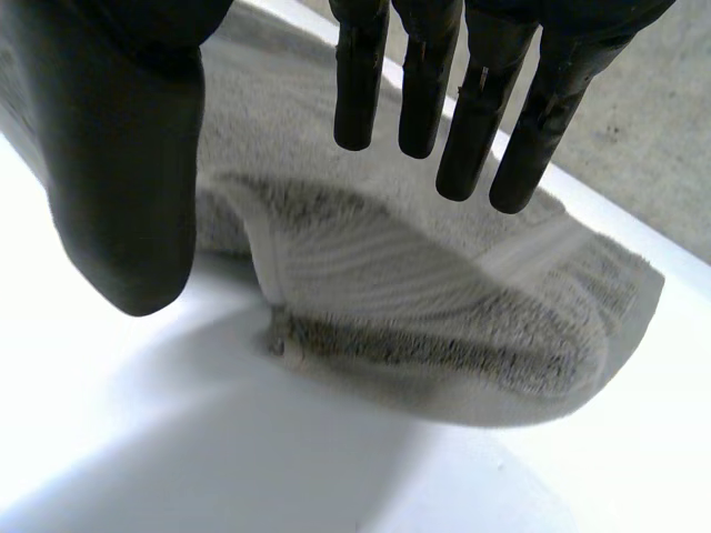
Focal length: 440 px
The depth of the point at (703, 173) exceeds that of the point at (68, 393) by 13 in.
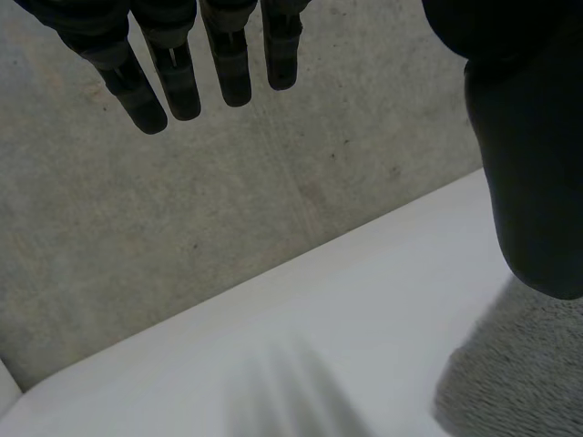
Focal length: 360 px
The depth of the point at (128, 307) exceeds that of the point at (469, 318) by 13 in.
